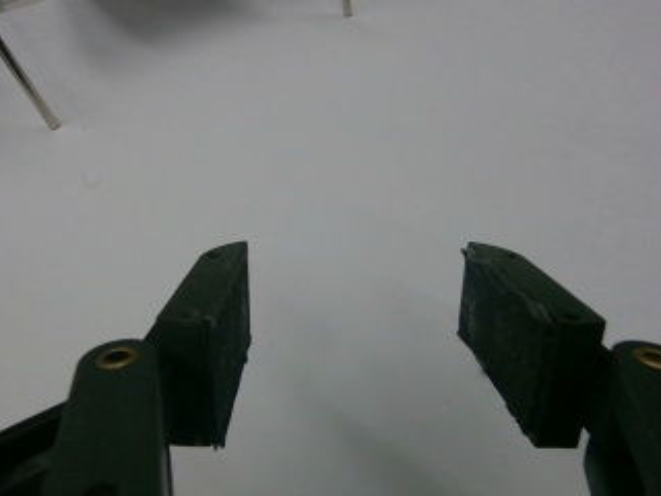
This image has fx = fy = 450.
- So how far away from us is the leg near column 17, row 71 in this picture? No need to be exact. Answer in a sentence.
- Its depth is about 25 centimetres.
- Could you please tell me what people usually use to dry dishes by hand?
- A dish towel
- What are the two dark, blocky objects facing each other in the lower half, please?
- The gripper's two fingers
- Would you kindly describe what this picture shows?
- Two black gripper fingers are held open over a plain pale surface, with a couple of thin metallic legs visible near the top left and top edge.
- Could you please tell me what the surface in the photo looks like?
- A plain, pale grey-white surface
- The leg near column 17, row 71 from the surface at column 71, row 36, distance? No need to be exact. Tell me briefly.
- ~12 centimetres
